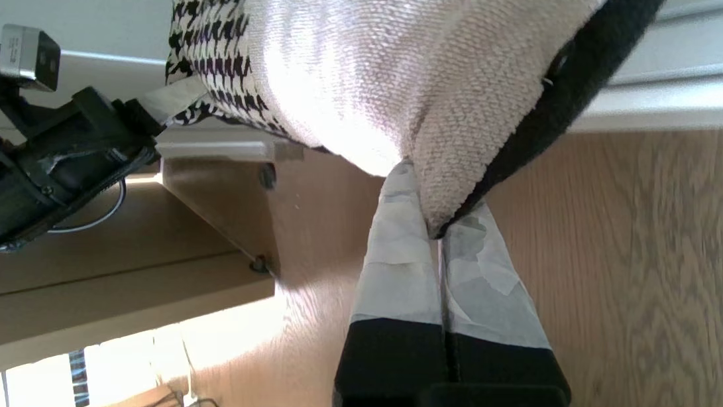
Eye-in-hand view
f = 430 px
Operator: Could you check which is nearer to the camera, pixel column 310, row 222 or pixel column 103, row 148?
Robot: Pixel column 103, row 148
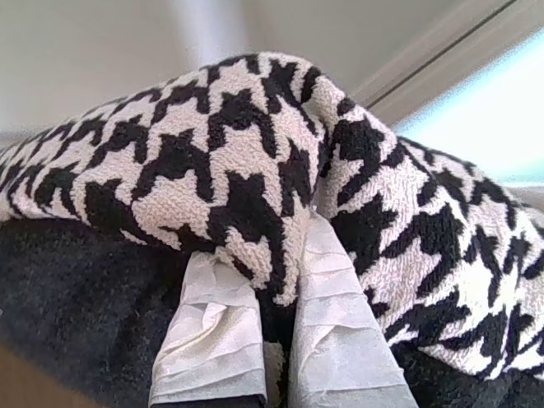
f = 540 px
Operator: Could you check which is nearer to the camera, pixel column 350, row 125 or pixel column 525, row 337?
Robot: Pixel column 350, row 125
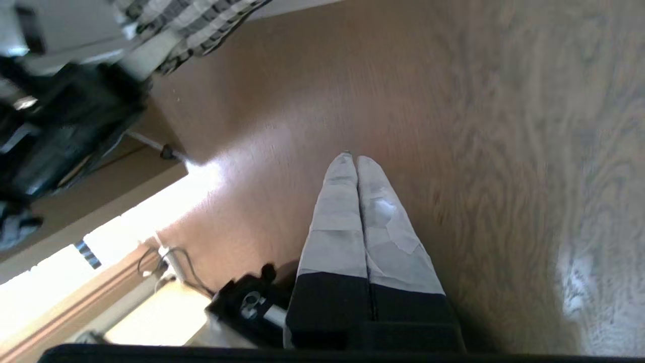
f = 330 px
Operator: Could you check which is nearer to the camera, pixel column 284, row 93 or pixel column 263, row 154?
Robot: Pixel column 284, row 93
